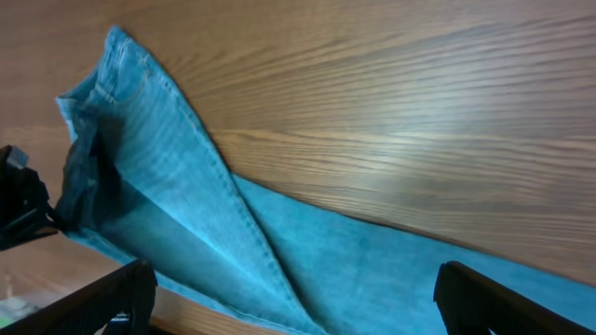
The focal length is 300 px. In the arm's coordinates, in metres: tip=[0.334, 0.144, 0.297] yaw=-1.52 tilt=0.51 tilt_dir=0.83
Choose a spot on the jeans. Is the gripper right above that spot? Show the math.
Jeans: at (303, 270)
Spot straight below the gripper: (386, 178)
Offset right in the picture ≈ -0.110 m
Offset up in the picture ≈ -0.136 m
Picture right, in the arm's axes = (cos(yaw), sin(yaw)) = (cos(-1.52), sin(-1.52)) = (0.051, -0.999)
Picture up, in the arm's axes = (-sin(yaw), cos(yaw)) = (0.999, 0.051)
Move = offset right * picture right + offset up * picture up = -0.110 * (0.051, -0.999) + (-0.136) * (0.999, 0.051) = (-0.141, 0.103) m
Target = tip + move = (0.334, 0.144) + (-0.141, 0.103) = (0.193, 0.247) m
Length of the move = sqrt((-0.141)^2 + 0.103^2) = 0.175 m
Lined up (within 0.02 m)? 0.175 >= 0.02, so no
